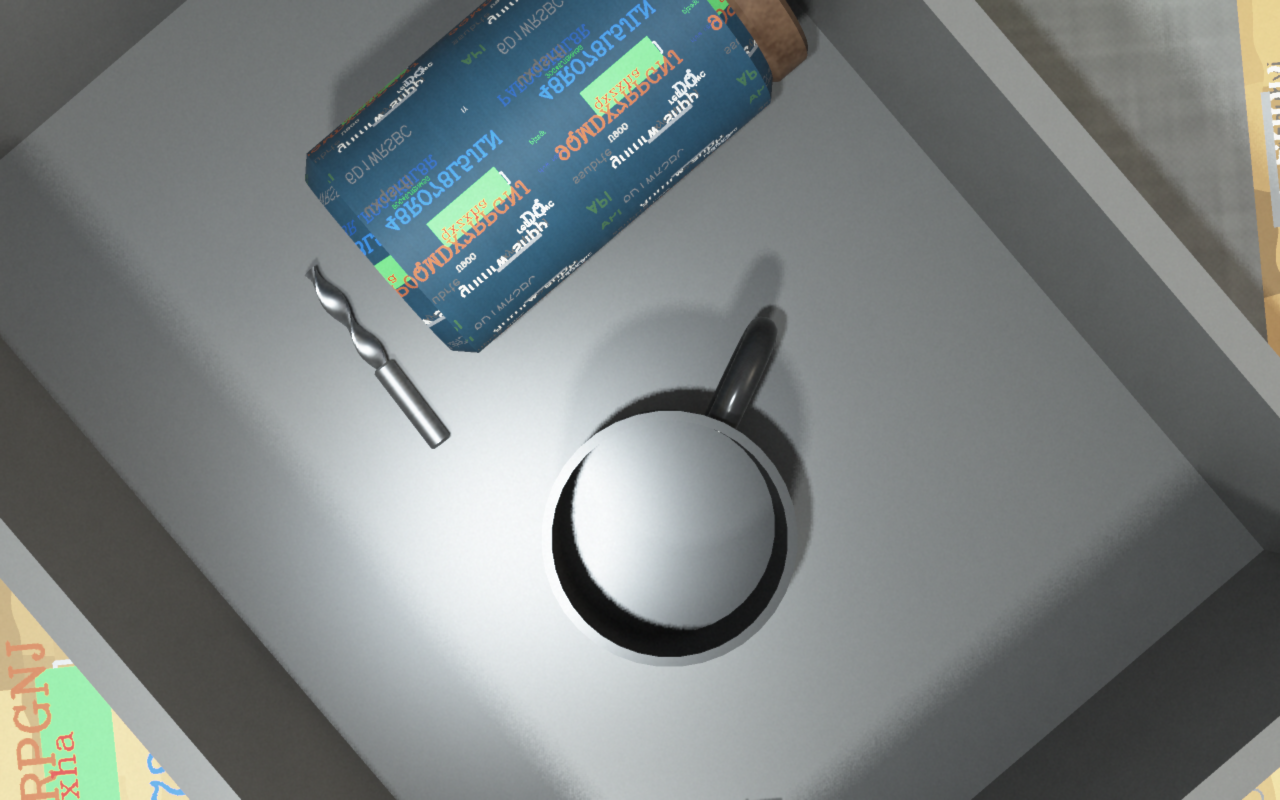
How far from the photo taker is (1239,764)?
0.637 m

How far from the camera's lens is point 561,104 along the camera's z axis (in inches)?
28.02

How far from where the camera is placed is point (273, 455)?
804 mm

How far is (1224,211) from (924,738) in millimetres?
206

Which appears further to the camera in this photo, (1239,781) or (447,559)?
(447,559)

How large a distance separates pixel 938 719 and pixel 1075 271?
16.9cm

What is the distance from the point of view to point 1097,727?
76.4cm

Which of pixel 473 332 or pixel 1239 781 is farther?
pixel 473 332

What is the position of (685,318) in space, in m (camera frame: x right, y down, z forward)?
(0.015, -0.028, 0.804)

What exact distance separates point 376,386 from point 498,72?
13.8 cm

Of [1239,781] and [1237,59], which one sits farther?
[1237,59]

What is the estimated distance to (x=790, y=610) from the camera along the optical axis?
2.638 ft

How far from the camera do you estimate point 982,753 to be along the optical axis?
80.4 cm

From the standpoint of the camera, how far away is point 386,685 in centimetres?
80.4

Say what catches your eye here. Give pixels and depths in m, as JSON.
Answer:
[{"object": "mug", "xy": [674, 527], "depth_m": 0.800}]

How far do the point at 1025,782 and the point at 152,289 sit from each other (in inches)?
13.17

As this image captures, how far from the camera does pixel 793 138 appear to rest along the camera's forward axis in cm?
80.4

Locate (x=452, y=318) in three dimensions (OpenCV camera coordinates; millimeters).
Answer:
(-57, -25, 724)
